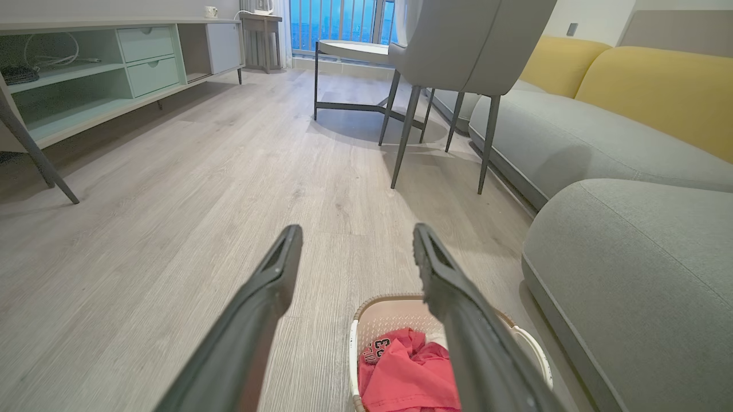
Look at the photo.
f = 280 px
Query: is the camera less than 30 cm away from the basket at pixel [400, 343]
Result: no
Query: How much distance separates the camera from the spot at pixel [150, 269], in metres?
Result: Depth: 0.707 m.
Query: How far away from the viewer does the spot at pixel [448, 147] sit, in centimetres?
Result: I'd estimate 163.3 cm.
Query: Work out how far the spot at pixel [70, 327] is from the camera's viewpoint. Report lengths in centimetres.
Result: 55.5 cm from the camera.
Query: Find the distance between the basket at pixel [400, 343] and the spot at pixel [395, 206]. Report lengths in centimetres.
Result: The distance is about 60.7 cm.
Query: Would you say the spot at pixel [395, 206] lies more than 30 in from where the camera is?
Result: yes
